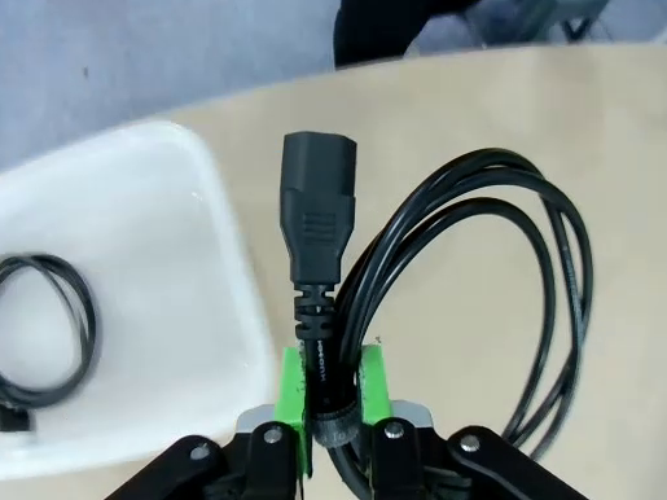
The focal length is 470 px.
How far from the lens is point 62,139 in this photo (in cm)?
130.4

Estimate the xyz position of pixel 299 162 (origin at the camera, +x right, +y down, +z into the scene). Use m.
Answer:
(-0.010, -0.026, 0.139)

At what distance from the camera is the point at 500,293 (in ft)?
1.356

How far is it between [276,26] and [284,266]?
1.212m

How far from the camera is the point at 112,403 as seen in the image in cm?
37.9

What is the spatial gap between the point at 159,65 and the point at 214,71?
0.613ft

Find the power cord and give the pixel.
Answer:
(314,220)

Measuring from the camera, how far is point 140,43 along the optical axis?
134.8cm

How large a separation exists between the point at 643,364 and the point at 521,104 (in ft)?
0.999

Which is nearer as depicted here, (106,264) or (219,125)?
(106,264)

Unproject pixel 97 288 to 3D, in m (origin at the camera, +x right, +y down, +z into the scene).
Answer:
(-0.212, 0.033, 0.385)

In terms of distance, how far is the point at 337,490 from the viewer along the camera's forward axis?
0.387 metres

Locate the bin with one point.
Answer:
(144, 215)

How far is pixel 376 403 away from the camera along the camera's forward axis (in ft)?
0.408

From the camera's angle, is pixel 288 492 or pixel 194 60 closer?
pixel 288 492

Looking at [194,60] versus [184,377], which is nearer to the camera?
[184,377]

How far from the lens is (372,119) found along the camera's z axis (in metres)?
0.422

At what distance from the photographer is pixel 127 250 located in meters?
0.390

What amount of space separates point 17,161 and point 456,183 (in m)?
1.604
